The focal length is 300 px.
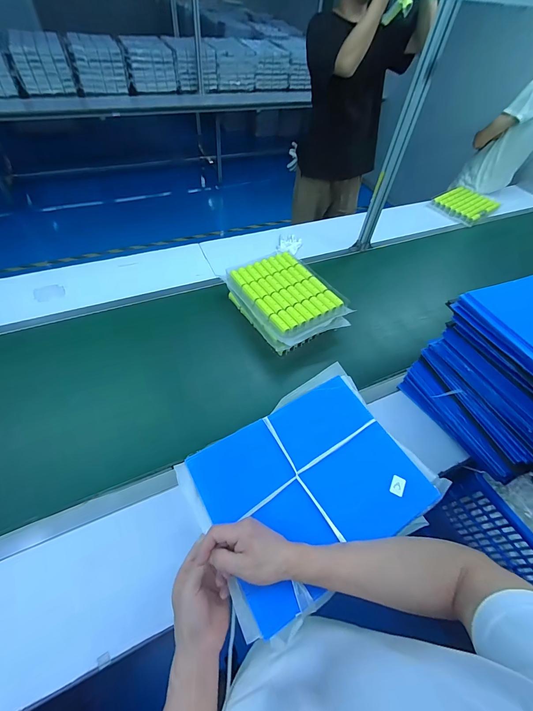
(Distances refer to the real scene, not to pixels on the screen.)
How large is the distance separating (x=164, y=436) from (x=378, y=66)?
1850mm

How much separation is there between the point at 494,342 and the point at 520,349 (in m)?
0.049

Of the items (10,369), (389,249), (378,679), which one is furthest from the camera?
(389,249)

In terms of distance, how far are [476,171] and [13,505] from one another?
2.712 m

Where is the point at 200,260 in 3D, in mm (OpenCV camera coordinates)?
(-266, -384, 1226)

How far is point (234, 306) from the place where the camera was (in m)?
1.113

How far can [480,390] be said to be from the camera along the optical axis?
72.0 centimetres

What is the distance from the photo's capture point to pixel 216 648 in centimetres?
39.6

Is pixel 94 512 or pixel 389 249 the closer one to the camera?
pixel 94 512

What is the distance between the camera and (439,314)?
3.680 ft

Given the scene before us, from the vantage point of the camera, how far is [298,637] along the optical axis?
0.411 m

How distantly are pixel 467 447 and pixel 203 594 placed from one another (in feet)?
2.450

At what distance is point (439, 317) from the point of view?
3.635 feet

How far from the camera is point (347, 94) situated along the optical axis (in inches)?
52.90

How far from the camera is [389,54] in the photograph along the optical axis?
4.627 feet

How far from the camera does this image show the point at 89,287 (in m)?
1.111

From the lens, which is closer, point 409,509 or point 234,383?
point 409,509

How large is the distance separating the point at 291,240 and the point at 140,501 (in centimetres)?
119.3

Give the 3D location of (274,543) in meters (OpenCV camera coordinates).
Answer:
(0.011, 0.253, 0.409)

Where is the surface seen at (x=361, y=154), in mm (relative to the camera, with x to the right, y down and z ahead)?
(512, -1086, 1643)

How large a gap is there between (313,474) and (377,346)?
651 millimetres

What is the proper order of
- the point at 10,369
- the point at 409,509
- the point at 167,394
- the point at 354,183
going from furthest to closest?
the point at 354,183, the point at 167,394, the point at 10,369, the point at 409,509
